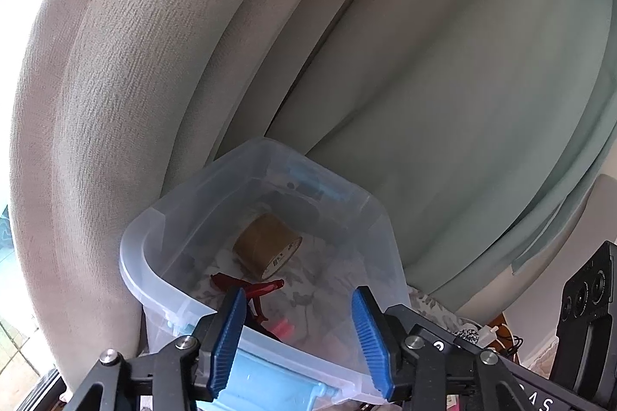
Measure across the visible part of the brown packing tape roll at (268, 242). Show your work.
Real span ≈ 7.5 cm
Opposite edges: (245, 266), (285, 224)
Span in pixels = √((285 − 245)² + (266 − 224)²) = 58 px
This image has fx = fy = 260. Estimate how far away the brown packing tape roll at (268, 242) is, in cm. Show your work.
Depth = focal length × real span ÷ span in pixels = 260 × 7.5 ÷ 58 = 33.6 cm
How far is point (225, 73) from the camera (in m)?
0.141
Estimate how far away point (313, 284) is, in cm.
40.9
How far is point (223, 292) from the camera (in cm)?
31.5
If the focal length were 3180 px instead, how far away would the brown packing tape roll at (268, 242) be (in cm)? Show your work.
Depth = focal length × real span ÷ span in pixels = 3180 × 7.5 ÷ 58 = 411.2 cm
